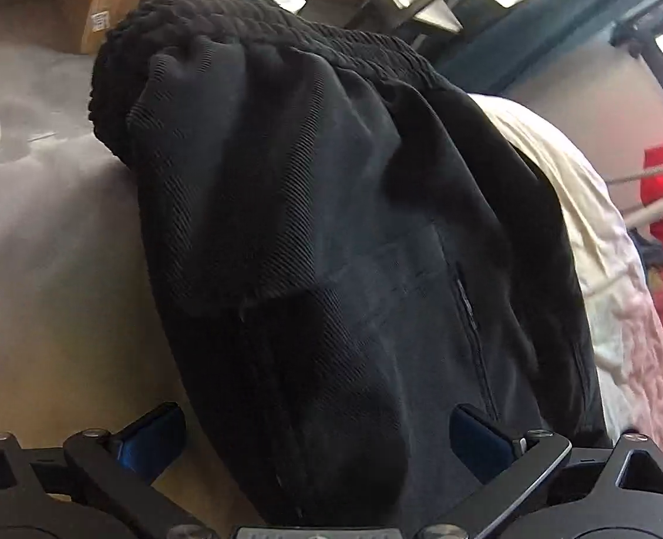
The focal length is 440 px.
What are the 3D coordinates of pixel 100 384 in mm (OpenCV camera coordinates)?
(-95, 46, 161)

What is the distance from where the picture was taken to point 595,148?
1505mm

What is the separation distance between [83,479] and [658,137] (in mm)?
1895

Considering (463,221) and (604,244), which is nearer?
(463,221)

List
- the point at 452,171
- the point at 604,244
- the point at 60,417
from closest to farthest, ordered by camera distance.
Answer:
the point at 60,417 < the point at 452,171 < the point at 604,244

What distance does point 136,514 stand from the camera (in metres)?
0.063

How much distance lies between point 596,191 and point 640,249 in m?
1.033

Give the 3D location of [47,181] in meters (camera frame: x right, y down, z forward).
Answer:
(-0.135, -0.045, 0.179)

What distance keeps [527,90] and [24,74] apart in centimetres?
175.8

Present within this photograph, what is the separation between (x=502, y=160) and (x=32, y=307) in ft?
0.932

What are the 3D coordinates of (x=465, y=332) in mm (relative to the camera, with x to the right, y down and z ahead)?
(74, 34, 237)

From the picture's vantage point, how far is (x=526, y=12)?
1391mm

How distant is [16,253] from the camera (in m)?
0.157

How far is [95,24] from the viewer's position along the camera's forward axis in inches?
33.12

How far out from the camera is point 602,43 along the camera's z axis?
132.6 centimetres

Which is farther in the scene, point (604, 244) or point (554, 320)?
point (604, 244)

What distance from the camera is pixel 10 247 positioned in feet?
0.513

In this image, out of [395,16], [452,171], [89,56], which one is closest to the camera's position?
[452,171]

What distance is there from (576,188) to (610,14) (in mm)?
1316

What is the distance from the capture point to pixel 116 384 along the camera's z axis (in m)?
0.166

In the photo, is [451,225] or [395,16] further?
[395,16]

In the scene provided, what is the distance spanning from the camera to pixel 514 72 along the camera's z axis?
1541 mm
